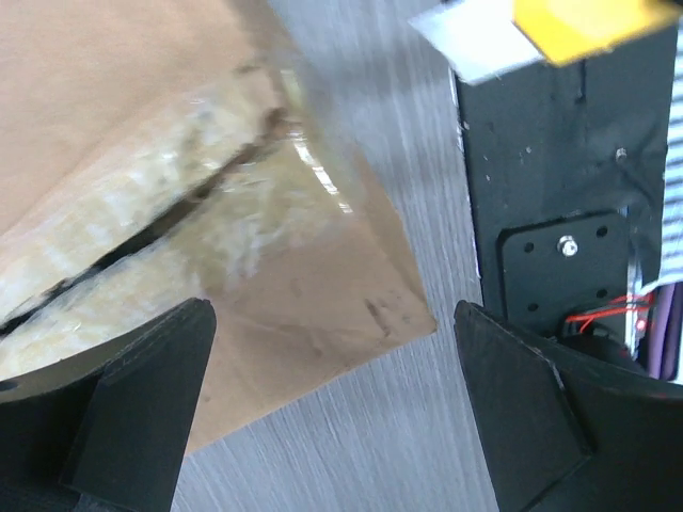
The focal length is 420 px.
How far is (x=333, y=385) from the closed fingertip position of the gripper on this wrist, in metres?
0.16

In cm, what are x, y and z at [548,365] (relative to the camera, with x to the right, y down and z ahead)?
(4.3, 2.3, 8.8)

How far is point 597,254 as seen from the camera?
240 millimetres

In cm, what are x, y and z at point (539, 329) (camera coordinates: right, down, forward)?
(12.2, 4.4, 25.7)

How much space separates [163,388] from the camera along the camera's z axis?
107mm

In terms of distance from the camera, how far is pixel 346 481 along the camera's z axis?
329 millimetres

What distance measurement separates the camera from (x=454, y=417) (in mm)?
300

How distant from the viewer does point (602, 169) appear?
0.730ft

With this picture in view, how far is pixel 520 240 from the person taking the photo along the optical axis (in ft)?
0.78

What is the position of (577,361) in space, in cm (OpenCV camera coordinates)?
(5.2, 2.3, 9.1)

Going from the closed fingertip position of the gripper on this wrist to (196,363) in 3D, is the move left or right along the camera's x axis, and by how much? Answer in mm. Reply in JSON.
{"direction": "left", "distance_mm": 43}

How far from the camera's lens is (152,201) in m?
0.12

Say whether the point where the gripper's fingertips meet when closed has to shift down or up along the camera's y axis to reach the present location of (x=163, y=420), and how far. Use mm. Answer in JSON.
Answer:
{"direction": "down", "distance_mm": 24}

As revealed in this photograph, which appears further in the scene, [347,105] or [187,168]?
[347,105]

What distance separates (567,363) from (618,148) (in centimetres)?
18.0

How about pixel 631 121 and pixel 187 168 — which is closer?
pixel 187 168

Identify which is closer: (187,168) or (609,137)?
(187,168)

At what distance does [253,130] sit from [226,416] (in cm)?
11.2

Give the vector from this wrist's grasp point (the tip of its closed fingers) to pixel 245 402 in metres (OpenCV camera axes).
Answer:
(-0.034, 0.038, 0.012)

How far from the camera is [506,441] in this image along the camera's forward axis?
0.10 meters

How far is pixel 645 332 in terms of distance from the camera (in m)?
0.27

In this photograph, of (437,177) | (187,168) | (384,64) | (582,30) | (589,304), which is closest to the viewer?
(582,30)

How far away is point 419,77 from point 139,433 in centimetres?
19.3

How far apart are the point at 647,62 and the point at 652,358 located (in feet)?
0.61

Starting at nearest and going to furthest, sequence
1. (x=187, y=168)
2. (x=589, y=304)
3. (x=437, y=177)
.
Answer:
(x=187, y=168)
(x=437, y=177)
(x=589, y=304)

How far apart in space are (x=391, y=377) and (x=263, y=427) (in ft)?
0.34

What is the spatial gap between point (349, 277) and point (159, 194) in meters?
0.06
